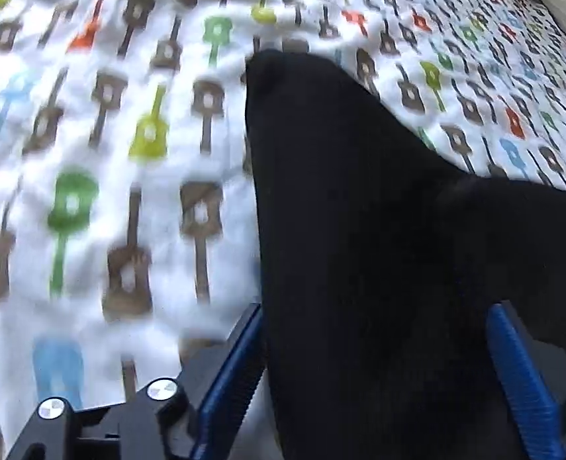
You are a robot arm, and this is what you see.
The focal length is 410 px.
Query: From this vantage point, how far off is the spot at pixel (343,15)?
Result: 10.7 inches
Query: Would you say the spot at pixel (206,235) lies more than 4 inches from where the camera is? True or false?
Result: True
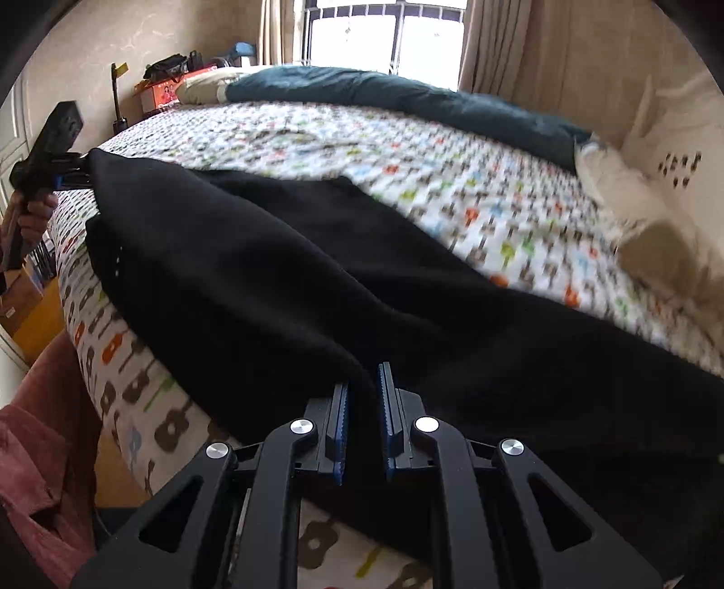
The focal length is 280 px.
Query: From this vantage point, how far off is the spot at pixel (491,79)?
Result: 39.6 inches
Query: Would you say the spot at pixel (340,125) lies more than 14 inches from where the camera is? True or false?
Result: True
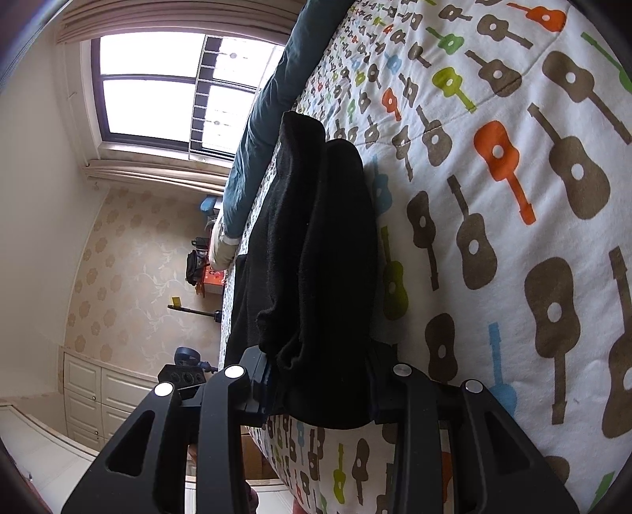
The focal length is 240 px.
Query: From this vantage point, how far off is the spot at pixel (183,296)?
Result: 83.6 inches
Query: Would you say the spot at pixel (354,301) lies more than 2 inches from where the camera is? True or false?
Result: True
